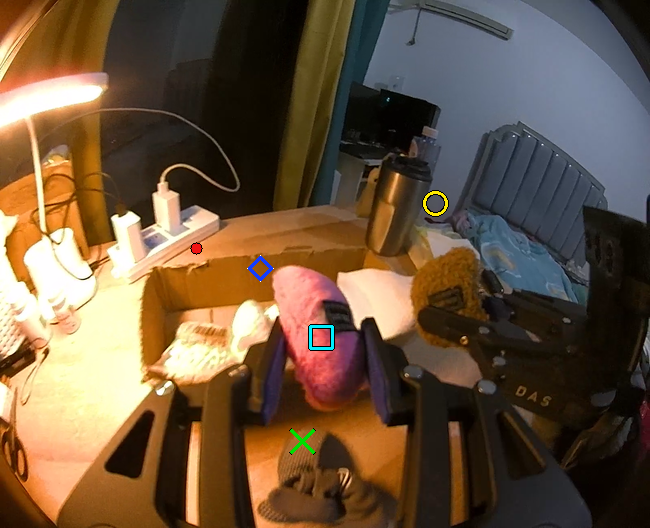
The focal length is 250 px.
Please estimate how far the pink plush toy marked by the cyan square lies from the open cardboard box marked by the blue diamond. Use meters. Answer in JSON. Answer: {"answer_m": 0.184}
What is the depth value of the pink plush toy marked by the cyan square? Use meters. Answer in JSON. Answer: {"answer_m": 0.094}
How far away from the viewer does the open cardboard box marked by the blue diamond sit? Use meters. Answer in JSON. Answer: {"answer_m": 0.265}
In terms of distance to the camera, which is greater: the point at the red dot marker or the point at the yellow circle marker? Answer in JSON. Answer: {"answer": "point at the yellow circle marker"}
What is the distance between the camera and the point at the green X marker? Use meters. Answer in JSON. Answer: {"answer_m": 0.157}
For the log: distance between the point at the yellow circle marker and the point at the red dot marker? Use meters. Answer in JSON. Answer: {"answer_m": 2.046}
